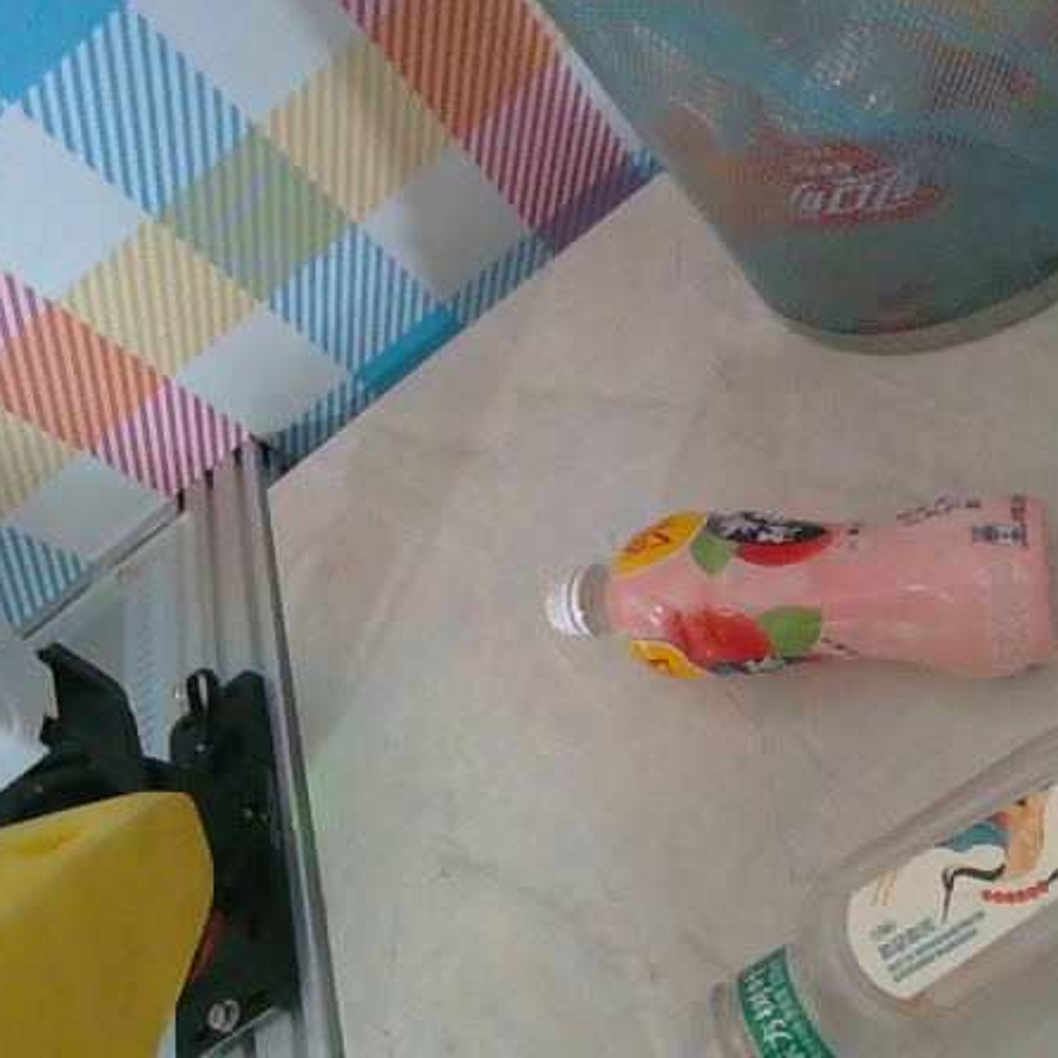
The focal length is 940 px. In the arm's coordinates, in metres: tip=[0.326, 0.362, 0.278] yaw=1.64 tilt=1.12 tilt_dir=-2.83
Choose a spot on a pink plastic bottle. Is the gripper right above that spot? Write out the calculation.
Pink plastic bottle: pixel (945, 584)
Where the gripper would land: (1047, 1032)
Offset right in the image ≈ 0.004 m
Offset up in the image ≈ 0.128 m
Image right, in the arm's axes = (cos(yaw), sin(yaw)) = (cos(1.64), sin(1.64)) = (-0.069, 0.998)
Image up, in the arm's axes = (-sin(yaw), cos(yaw)) = (-0.998, -0.069)
Move = offset right * image right + offset up * image up = 0.004 * (-0.069, 0.998) + 0.128 * (-0.998, -0.069) = (-0.128, -0.005) m
Target = tip + move = (0.326, 0.362) + (-0.128, -0.005) = (0.198, 0.357) m
Length of the move = sqrt((-0.128)^2 + (-0.005)^2) = 0.128 m
Lined up (within 0.02 m)? 0.128 >= 0.02, so no
